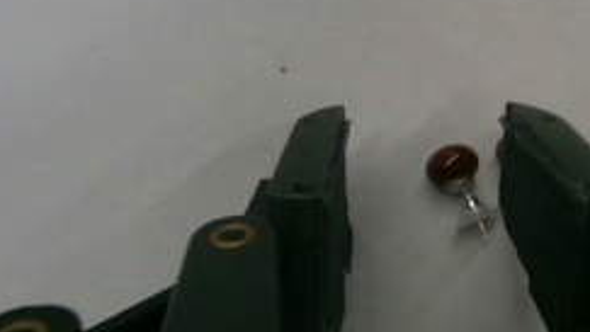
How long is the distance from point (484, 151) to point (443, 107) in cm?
1.4

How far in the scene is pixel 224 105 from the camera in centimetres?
12.7

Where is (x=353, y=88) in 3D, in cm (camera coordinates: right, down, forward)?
(1.4, -1.9, 12.5)

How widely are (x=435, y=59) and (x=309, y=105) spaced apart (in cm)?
3.4

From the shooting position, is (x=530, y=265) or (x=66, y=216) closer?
(x=530, y=265)

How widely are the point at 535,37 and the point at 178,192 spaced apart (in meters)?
0.10

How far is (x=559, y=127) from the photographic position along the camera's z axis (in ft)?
0.27

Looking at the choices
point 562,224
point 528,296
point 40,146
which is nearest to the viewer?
point 562,224

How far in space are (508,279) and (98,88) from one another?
0.338 feet

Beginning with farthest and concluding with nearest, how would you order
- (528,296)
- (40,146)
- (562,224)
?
(40,146)
(528,296)
(562,224)

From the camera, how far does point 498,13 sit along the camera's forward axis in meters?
0.13

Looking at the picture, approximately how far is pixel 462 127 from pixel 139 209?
0.07m

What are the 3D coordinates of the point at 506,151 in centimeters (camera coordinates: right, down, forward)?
(3.7, -0.2, 8.9)

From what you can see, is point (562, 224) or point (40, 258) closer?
point (562, 224)

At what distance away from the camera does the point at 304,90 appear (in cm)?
12.7

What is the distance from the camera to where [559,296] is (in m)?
0.07

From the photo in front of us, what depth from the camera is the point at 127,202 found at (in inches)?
4.74

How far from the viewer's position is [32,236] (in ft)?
0.39

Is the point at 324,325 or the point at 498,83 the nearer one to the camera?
the point at 324,325

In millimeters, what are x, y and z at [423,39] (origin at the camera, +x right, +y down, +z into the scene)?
(33, -32, 129)

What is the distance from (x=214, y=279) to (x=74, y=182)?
7.2 cm

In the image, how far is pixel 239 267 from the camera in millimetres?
65

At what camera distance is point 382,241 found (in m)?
0.11
